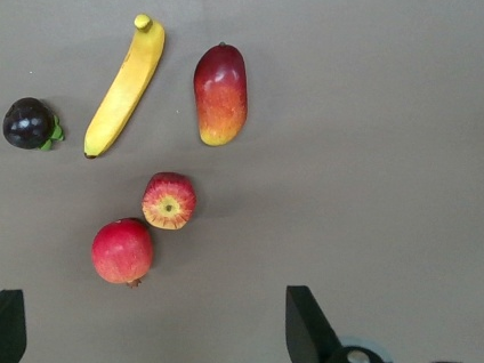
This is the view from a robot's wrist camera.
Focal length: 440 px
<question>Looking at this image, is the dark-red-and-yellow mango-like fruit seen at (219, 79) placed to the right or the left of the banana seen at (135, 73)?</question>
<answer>right</answer>
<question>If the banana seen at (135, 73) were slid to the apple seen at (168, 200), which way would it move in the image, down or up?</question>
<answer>down</answer>
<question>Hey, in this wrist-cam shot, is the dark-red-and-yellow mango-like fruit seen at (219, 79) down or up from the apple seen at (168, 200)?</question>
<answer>up</answer>
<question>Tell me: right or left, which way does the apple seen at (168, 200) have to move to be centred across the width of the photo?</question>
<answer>right</answer>
